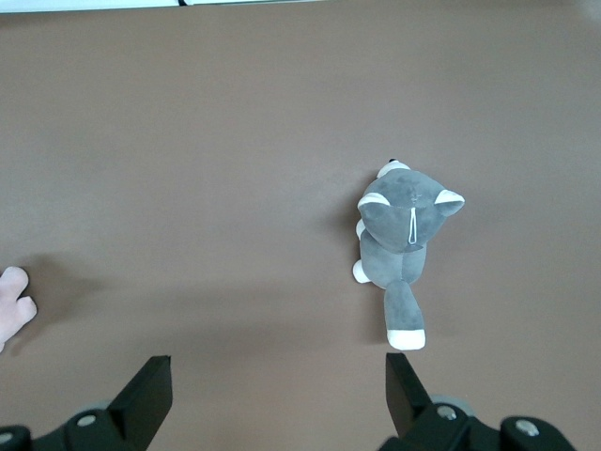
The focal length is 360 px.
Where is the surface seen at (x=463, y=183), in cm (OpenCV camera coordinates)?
(27.8, -7.5, 62.6)

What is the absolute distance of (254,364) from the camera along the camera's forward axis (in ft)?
2.032

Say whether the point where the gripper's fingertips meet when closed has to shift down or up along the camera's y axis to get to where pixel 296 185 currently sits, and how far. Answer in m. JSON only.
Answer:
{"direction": "up", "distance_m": 0.130}

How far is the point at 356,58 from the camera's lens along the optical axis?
24.60 inches

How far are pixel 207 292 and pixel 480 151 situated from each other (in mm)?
530

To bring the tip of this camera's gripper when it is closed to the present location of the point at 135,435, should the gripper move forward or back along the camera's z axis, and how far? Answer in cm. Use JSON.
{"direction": "back", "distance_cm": 4.5}

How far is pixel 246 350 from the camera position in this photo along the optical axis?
24.37 inches

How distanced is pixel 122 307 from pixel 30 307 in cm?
14.6

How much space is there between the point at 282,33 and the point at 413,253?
432 mm

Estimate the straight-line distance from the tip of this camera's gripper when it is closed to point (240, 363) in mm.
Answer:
496

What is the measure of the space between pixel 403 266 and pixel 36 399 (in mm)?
650

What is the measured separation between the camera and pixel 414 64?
24.65 inches

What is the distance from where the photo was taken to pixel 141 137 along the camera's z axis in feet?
2.027

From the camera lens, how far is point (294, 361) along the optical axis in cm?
62.1

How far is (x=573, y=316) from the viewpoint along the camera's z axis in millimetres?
628

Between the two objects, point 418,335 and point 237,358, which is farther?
point 237,358

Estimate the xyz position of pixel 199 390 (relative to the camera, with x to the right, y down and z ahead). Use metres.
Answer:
(-0.176, 0.279, 0.617)

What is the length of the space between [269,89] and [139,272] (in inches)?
15.08

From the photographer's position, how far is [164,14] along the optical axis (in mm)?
622

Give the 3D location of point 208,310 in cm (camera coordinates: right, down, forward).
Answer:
(-16.0, 14.2, 61.8)

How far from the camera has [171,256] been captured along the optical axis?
0.617m

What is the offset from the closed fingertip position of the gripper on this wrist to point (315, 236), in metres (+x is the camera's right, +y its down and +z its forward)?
(0.032, -0.044, 0.458)

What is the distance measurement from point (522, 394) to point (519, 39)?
617mm

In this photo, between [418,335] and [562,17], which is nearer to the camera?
[418,335]
